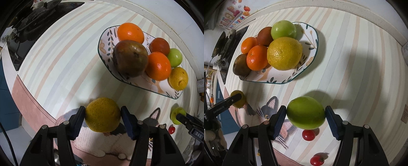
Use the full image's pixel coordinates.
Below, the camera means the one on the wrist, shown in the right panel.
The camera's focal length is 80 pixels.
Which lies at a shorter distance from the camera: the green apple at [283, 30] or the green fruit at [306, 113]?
green fruit
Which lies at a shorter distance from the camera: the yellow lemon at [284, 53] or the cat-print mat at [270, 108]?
yellow lemon
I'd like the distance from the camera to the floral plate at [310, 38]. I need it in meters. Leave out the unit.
0.139
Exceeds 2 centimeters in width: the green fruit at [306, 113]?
yes
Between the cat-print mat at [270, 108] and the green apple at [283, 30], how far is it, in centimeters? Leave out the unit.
17.3
